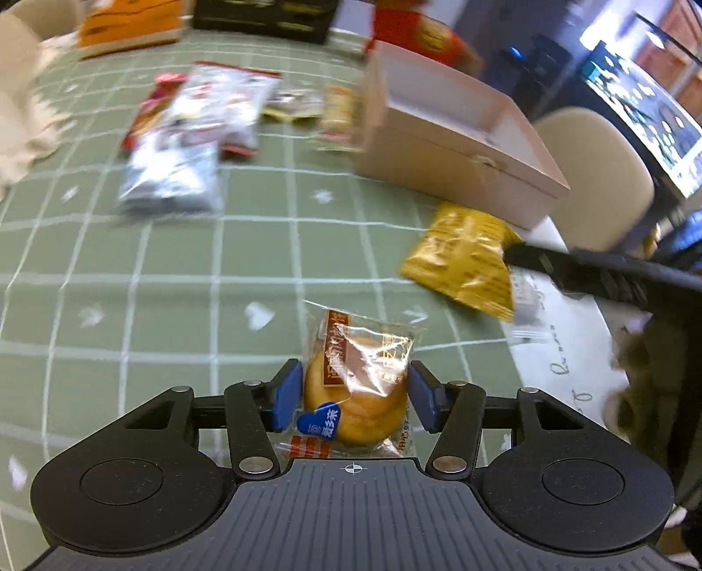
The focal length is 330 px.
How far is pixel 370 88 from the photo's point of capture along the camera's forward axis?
0.278 meters

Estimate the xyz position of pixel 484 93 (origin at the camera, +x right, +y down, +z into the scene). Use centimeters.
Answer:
(17.7, -26.1, 35.2)

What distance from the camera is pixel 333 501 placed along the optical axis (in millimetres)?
50

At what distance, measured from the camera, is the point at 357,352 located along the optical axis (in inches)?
5.51

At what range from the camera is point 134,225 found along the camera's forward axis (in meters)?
0.176

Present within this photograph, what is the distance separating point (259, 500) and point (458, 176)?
0.888 ft

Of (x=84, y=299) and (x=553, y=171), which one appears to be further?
(x=553, y=171)

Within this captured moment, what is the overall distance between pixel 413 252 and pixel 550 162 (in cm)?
20.6

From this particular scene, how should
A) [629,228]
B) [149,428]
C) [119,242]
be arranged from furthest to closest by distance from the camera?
[629,228], [119,242], [149,428]

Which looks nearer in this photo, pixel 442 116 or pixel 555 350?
pixel 555 350

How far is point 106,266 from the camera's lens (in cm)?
15.7

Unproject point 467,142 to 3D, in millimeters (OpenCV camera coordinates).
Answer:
(92, -116, 228)

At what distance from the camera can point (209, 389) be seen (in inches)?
5.78

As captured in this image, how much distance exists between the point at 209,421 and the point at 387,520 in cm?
5.9

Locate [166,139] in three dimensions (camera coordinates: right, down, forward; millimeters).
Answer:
(-132, -109, 191)

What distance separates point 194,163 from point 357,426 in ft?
0.631

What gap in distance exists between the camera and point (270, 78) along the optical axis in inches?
9.81

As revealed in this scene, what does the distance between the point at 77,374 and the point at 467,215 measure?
0.913 feet

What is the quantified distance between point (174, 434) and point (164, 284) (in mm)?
125

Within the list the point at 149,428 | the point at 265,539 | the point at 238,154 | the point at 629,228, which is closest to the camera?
the point at 265,539

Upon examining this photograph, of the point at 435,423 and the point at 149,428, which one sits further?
the point at 435,423

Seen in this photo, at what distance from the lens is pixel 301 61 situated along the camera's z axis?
13.86 inches

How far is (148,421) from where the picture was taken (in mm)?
71
